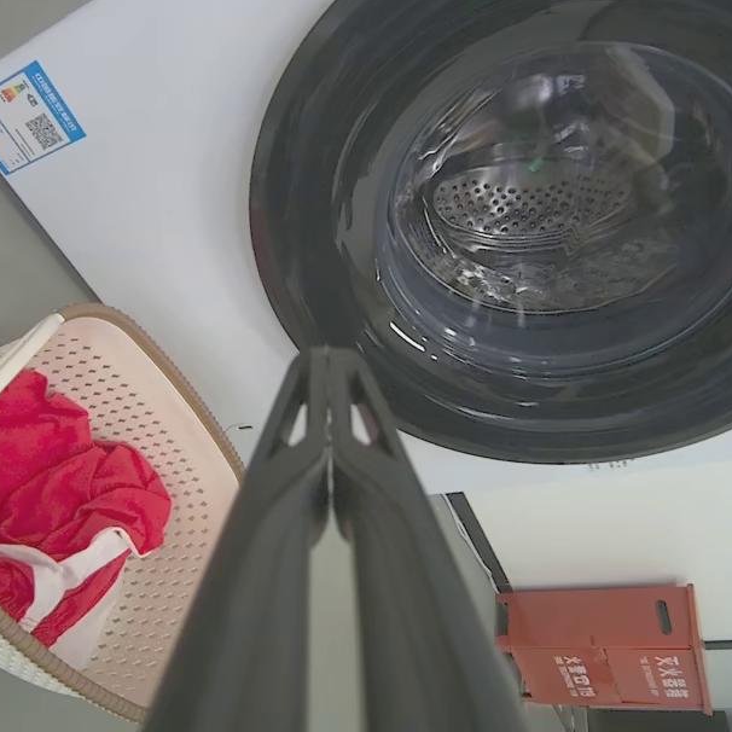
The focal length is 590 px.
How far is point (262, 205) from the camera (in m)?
0.50
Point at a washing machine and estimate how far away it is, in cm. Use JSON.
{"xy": [625, 141], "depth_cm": 46.0}
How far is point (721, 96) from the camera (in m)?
0.41
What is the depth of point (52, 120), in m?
0.54
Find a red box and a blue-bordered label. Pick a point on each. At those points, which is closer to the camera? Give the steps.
Red box: at (604, 645), depth ~ 161.5 cm
Blue-bordered label: at (18, 120), depth ~ 55.0 cm
Comparison: 55.0 < 161.5
Closer: blue-bordered label
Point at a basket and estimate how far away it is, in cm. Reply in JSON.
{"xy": [88, 347], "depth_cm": 52.9}
